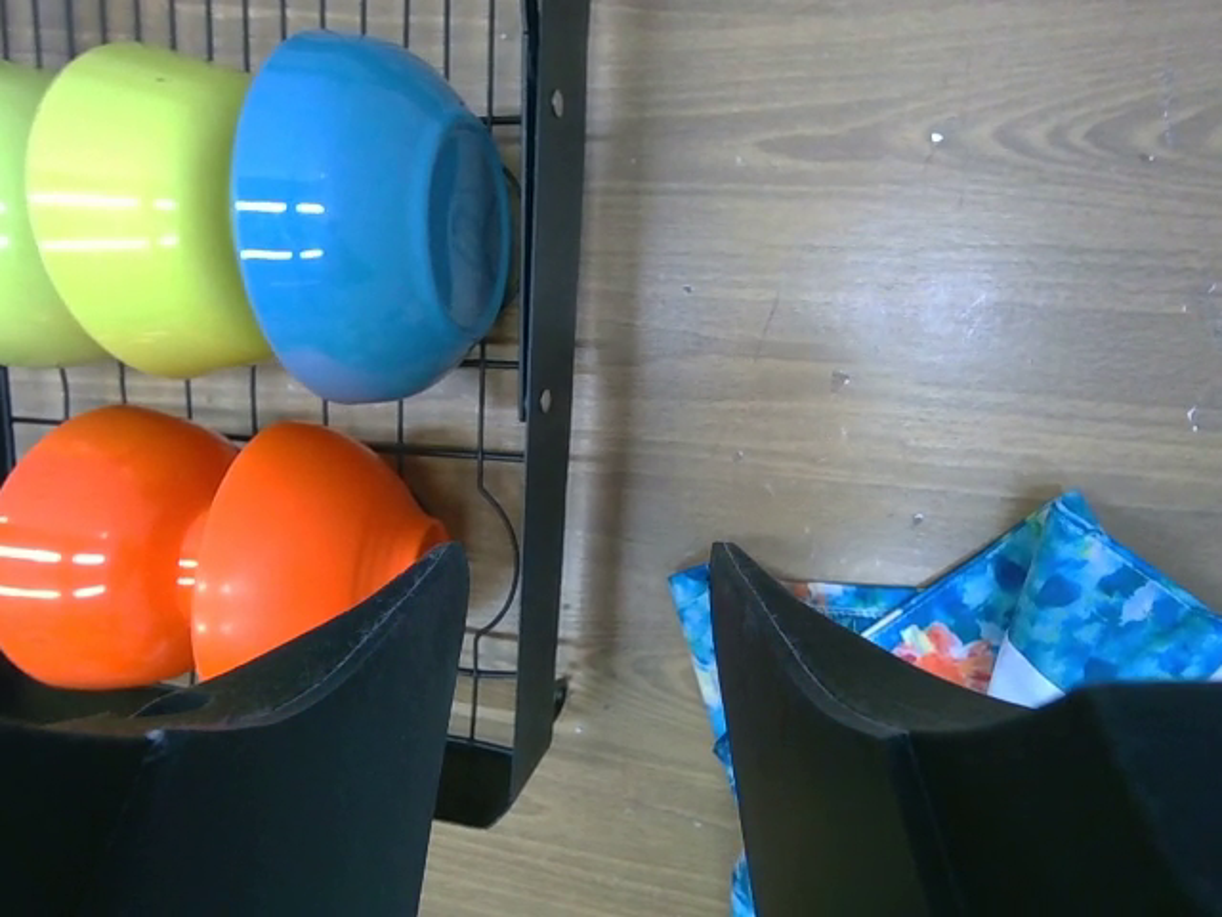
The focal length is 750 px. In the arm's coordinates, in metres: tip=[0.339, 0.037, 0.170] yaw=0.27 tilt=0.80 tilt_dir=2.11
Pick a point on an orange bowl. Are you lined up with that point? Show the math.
Orange bowl: pixel (104, 505)
Spot straight below the gripper: (703, 470)
Error right in the image ≈ -0.187 m
Error up in the image ≈ -0.004 m
Image right, in the arm's axes = (cos(yaw), sin(yaw)) = (cos(0.27), sin(0.27)) = (0.964, 0.267)
Image up, in the arm's axes = (-sin(yaw), cos(yaw)) = (-0.267, 0.964)
Move = error right · image right + error up · image up = -0.187 · (0.964, 0.267) + (-0.004) · (-0.267, 0.964) = (-0.179, -0.054) m
New position = tip + move = (0.339, 0.037) + (-0.179, -0.054) = (0.160, -0.017) m
Length of the move = √((-0.179)² + (-0.054)²) = 0.187 m
Lined up (within 0.02 m)? 0.187 ≥ 0.02, so no
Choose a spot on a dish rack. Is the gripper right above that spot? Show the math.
Dish rack: pixel (527, 65)
Spot straight below the gripper: (703, 470)
Error right in the image ≈ -0.042 m
Error up in the image ≈ 0.130 m
Image right, in the arm's axes = (cos(yaw), sin(yaw)) = (cos(0.27), sin(0.27)) = (0.964, 0.267)
Image up, in the arm's axes = (-sin(yaw), cos(yaw)) = (-0.267, 0.964)
Move = error right · image right + error up · image up = -0.042 · (0.964, 0.267) + 0.130 · (-0.267, 0.964) = (-0.075, 0.114) m
New position = tip + move = (0.339, 0.037) + (-0.075, 0.114) = (0.264, 0.151) m
Length of the move = √((-0.075)² + 0.114²) = 0.136 m
Lined up (within 0.02 m)? 0.136 ≥ 0.02, so no
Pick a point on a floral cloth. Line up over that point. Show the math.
Floral cloth: pixel (1054, 610)
Spot straight below the gripper: (703, 470)
Error right in the image ≈ 0.118 m
Error up in the image ≈ -0.038 m
Image right, in the arm's axes = (cos(yaw), sin(yaw)) = (cos(0.27), sin(0.27)) = (0.964, 0.267)
Image up, in the arm's axes = (-sin(yaw), cos(yaw)) = (-0.267, 0.964)
Move = error right · image right + error up · image up = 0.118 · (0.964, 0.267) + (-0.038) · (-0.267, 0.964) = (0.124, -0.005) m
New position = tip + move = (0.339, 0.037) + (0.124, -0.005) = (0.463, 0.032) m
Length of the move = √(0.124² + (-0.005)²) = 0.124 m
Lined up before moving (within 0.02 m)? 0.124 ≥ 0.02, so no
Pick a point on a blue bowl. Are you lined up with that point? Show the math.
Blue bowl: pixel (371, 195)
Spot straight below the gripper: (703, 470)
Error right in the image ≈ -0.073 m
Error up in the image ≈ 0.086 m
Image right, in the arm's axes = (cos(yaw), sin(yaw)) = (cos(0.27), sin(0.27)) = (0.964, 0.267)
Image up, in the arm's axes = (-sin(yaw), cos(yaw)) = (-0.267, 0.964)
Move = error right · image right + error up · image up = -0.073 · (0.964, 0.267) + 0.086 · (-0.267, 0.964) = (-0.093, 0.063) m
New position = tip + move = (0.339, 0.037) + (-0.093, 0.063) = (0.246, 0.100) m
Length of the move = √((-0.093)² + 0.063²) = 0.112 m
Lined up (within 0.02 m)? 0.112 ≥ 0.02, so no
